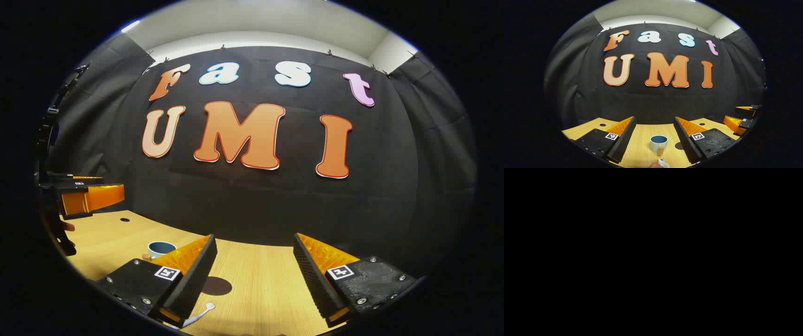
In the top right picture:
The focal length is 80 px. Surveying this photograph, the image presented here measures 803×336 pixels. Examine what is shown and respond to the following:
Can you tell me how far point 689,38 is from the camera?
577mm

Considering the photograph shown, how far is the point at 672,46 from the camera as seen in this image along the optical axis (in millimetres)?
597

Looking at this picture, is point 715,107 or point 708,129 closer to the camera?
point 708,129

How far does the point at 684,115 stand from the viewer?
1.927 feet

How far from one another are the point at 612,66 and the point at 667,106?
0.62 m

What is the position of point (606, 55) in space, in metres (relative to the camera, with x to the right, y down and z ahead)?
(-0.472, -0.343, 0.581)

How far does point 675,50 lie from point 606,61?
0.67m

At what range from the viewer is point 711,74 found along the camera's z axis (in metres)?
0.56

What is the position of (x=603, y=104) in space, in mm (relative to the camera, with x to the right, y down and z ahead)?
(-481, 210, 572)

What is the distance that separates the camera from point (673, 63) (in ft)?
1.93

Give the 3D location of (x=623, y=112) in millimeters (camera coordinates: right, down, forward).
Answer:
(-264, 272, 577)

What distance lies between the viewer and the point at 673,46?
59.8cm

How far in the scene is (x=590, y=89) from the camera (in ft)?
1.86

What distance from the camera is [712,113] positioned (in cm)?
55.4

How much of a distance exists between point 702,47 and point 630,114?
40.75 inches

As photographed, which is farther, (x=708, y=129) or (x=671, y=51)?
(x=671, y=51)

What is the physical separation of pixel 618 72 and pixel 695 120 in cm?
85.1

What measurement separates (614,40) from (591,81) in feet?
1.78

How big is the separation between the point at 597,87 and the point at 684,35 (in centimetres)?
107.7

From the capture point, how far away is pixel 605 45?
1.906 feet
